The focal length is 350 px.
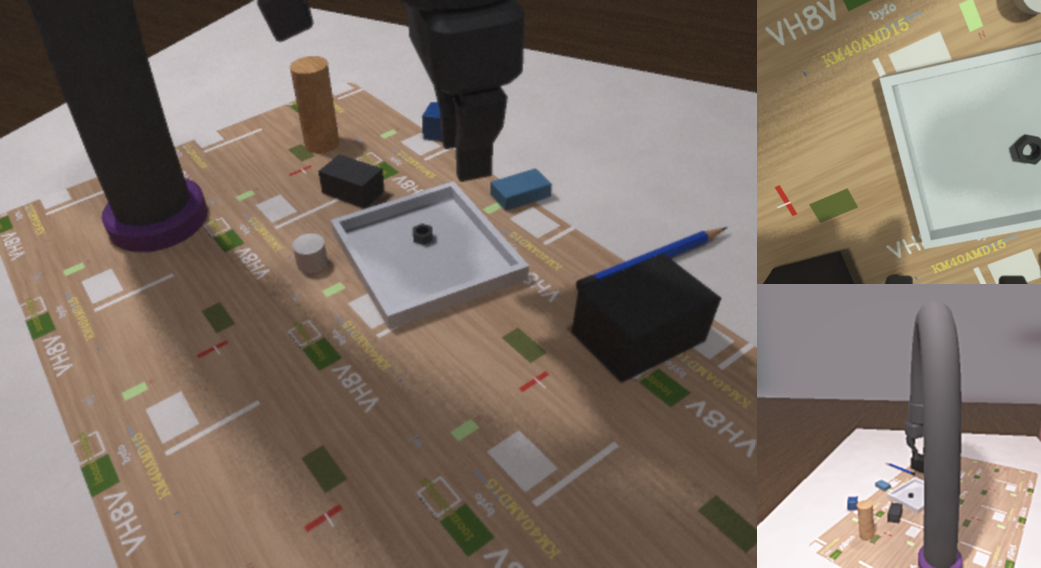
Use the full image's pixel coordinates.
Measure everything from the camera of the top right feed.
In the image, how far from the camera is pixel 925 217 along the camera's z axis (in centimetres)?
22.9

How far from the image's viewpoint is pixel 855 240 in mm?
253

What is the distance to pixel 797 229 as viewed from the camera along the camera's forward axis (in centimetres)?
25.4

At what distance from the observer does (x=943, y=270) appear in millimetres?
255

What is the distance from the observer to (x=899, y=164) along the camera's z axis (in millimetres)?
232

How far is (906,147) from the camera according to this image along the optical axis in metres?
0.212

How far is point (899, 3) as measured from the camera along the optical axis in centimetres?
20.0

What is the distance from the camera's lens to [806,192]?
0.801 ft

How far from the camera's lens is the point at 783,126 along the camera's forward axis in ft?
0.756
